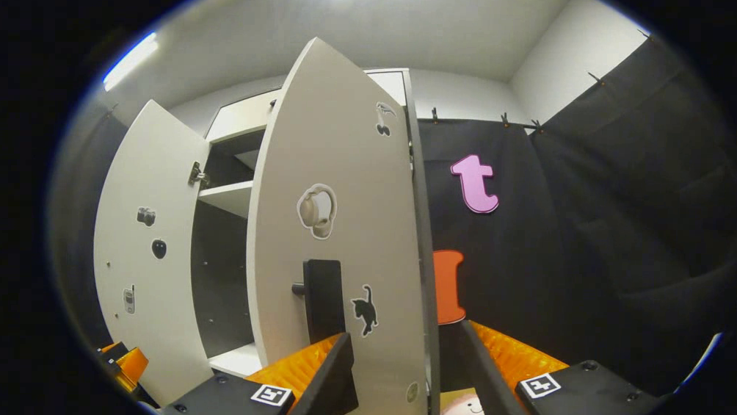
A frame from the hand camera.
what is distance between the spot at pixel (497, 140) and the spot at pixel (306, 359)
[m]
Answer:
approx 1.193 metres
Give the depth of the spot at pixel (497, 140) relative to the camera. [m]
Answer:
Looks like 0.979 metres.
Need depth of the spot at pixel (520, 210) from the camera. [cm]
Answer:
Somewhere near 84.0 centimetres.
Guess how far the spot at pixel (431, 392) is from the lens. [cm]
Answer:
Approximately 24.7 centimetres.
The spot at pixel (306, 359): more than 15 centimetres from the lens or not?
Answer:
no
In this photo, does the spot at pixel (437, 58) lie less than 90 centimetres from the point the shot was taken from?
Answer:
no
